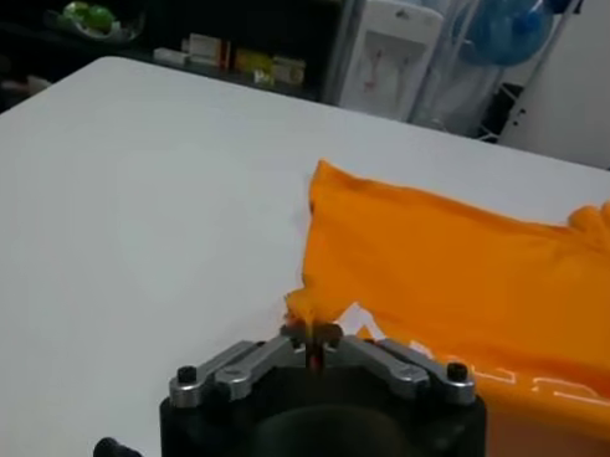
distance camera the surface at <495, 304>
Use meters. 0.361m
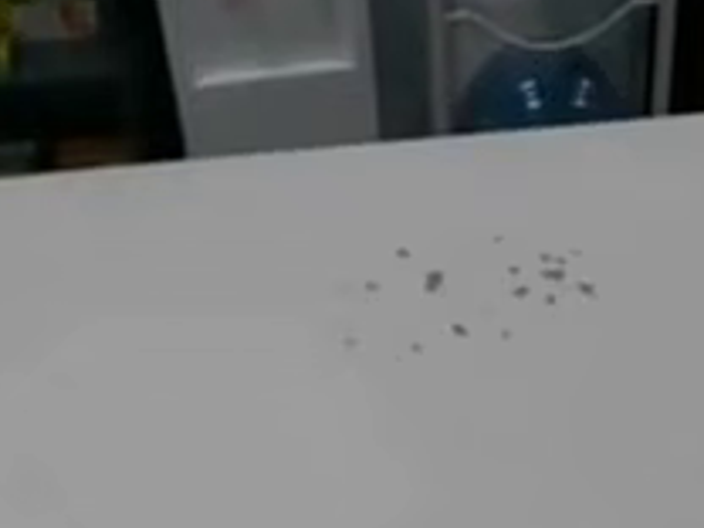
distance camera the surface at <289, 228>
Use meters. 0.584m
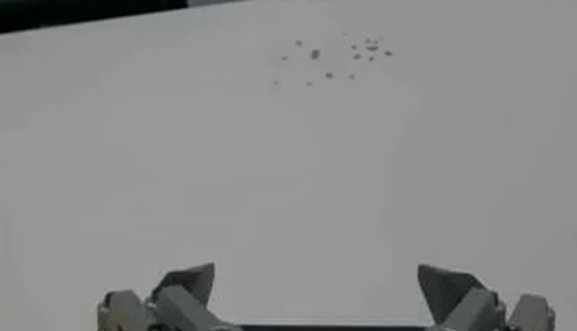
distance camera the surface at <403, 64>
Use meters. 0.478m
